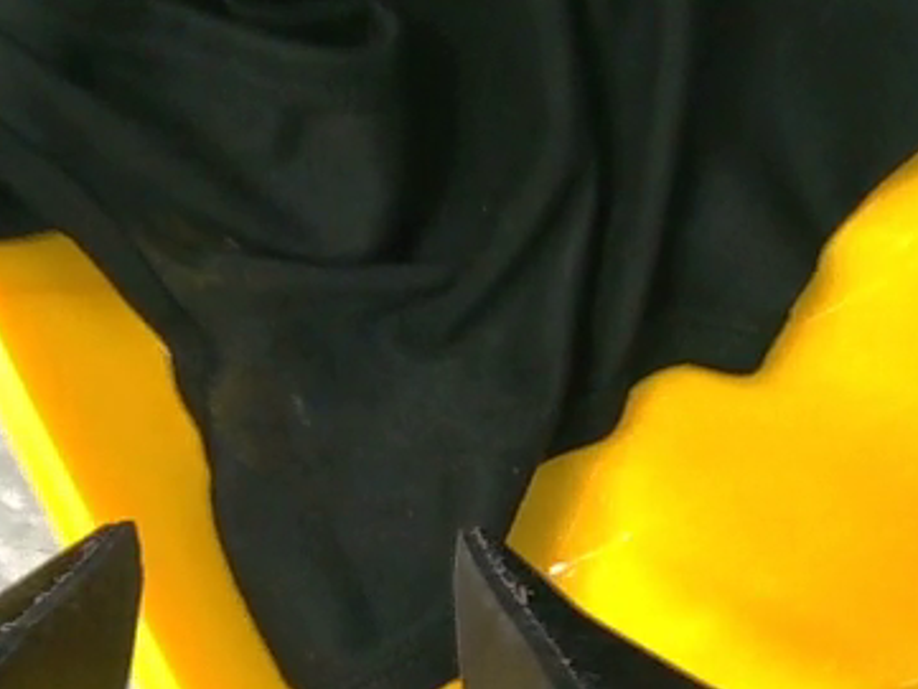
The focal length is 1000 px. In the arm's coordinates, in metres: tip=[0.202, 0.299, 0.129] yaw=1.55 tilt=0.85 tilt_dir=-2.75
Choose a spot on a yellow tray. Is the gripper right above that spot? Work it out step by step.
Yellow tray: at (863, 535)
Where the gripper would land: (471, 469)
Error right in the image ≈ 0.081 m
Error up in the image ≈ -0.013 m
Image right, in the arm's axes = (cos(yaw), sin(yaw)) = (cos(1.55), sin(1.55)) = (0.021, 1.000)
Image up, in the arm's axes = (-sin(yaw), cos(yaw)) = (-1.000, 0.021)
Move = error right × image right + error up × image up = 0.081 × (0.021, 1.000) + (-0.013) × (-1.000, 0.021) = (0.015, 0.081) m
Target = tip + move = (0.202, 0.299) + (0.015, 0.081) = (0.217, 0.380) m
Distance to move = √(0.015² + 0.081²) = 0.082 m
Lined up (within 0.02 m)? 0.082 ≥ 0.02, so no
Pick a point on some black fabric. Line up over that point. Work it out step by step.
Black fabric: at (451, 128)
Where the gripper would land: (471, 469)
Error right in the image ≈ -0.008 m
Error up in the image ≈ 0.078 m
Image right, in the arm's axes = (cos(yaw), sin(yaw)) = (cos(1.55), sin(1.55)) = (0.021, 1.000)
Image up, in the arm's axes = (-sin(yaw), cos(yaw)) = (-1.000, 0.021)
Move = error right × image right + error up × image up = -0.008 × (0.021, 1.000) + 0.078 × (-1.000, 0.021) = (-0.078, -0.006) m
Target = tip + move = (0.202, 0.299) + (-0.078, -0.006) = (0.124, 0.293) m
Distance to move = √((-0.078)² + (-0.006)²) = 0.078 m
Lined up before moving (within 0.02 m)? 0.078 ≥ 0.02, so no
